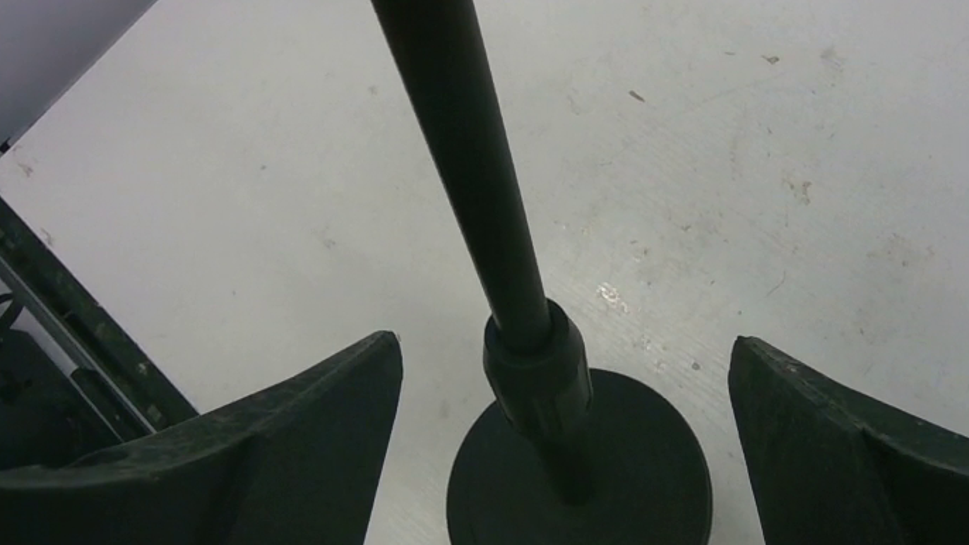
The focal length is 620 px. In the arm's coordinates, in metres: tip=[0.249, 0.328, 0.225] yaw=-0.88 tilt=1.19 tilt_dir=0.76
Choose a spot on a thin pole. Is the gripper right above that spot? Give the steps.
Thin pole: pixel (449, 51)
Where the gripper would land: (565, 350)
Gap right in the picture ≈ -0.003 m
Gap up in the picture ≈ 0.027 m
Picture right, in the arm's axes = (cos(yaw), sin(yaw)) = (cos(-0.88), sin(-0.88)) = (0.637, -0.771)
Picture up, in the arm's axes = (-sin(yaw), cos(yaw)) = (0.771, 0.637)
Move = gap right × picture right + gap up × picture up = -0.003 × (0.637, -0.771) + 0.027 × (0.771, 0.637) = (0.019, 0.020) m
New position = tip + move = (0.249, 0.328) + (0.019, 0.020) = (0.268, 0.348) m
Length of the move = √(0.019² + 0.020²) = 0.028 m
Lined up (within 0.02 m)? 0.028 ≥ 0.02, so no
